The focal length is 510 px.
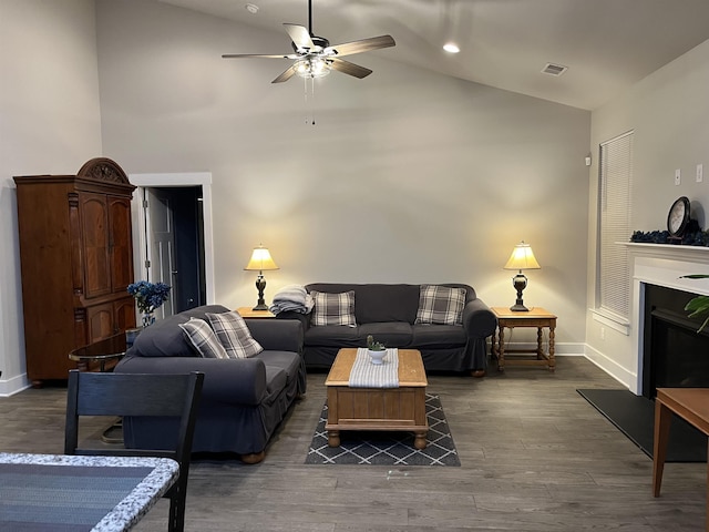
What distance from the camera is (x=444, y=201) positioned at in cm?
583

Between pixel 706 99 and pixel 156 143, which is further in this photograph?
pixel 156 143

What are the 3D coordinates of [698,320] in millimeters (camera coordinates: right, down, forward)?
(2361, 376, 3510)

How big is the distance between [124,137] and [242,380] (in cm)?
422

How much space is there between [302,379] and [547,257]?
318 centimetres

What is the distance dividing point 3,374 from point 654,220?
5.83 m

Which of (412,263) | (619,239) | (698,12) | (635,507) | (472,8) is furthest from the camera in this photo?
(412,263)

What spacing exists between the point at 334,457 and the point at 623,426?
6.89ft

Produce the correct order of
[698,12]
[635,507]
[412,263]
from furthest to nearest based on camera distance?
[412,263], [698,12], [635,507]

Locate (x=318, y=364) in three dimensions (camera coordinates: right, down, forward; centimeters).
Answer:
(-36, 99, 517)

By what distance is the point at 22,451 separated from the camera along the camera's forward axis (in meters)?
3.34

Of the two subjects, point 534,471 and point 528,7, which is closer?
point 534,471

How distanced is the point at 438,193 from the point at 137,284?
11.2 feet

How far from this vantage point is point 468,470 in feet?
10.0

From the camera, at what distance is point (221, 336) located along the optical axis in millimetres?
3760

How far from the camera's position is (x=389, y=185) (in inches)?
231

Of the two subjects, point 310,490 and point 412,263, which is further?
point 412,263

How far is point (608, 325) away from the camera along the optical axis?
5.14 m

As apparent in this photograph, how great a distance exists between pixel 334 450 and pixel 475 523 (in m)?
1.12

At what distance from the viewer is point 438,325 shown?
532cm

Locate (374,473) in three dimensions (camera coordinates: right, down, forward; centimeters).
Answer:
(12, 123, 303)

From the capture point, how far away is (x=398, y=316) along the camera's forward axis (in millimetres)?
5582

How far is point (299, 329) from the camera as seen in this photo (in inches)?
171
